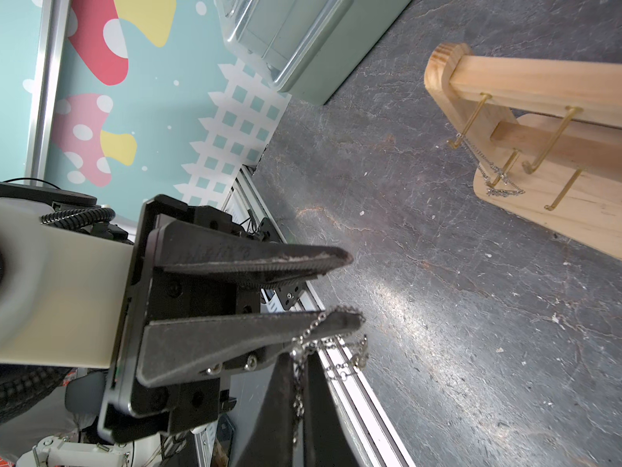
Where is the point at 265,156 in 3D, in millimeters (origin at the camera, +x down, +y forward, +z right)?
(-181, 642, -116)

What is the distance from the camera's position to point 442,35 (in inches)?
14.27

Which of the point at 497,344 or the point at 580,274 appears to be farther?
the point at 497,344

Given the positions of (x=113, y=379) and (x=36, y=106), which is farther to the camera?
(x=36, y=106)

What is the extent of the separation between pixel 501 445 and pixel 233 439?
0.521 m

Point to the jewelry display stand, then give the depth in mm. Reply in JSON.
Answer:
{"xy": [574, 93], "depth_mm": 124}

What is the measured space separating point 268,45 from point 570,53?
36.3 centimetres

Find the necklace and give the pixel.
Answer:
(297, 354)

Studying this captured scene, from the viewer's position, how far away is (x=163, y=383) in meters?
0.103

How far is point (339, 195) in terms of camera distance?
454 millimetres

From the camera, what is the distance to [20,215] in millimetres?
70

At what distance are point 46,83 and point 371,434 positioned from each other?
729 mm

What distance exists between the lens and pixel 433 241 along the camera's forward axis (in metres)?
0.337

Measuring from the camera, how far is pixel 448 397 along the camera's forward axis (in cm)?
30.4

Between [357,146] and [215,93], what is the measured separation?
1.205 feet

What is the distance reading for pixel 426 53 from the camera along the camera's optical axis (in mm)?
375

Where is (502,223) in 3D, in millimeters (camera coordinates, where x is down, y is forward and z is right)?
(-11, 291, 201)

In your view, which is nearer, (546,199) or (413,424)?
(546,199)

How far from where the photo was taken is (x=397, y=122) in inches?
15.50
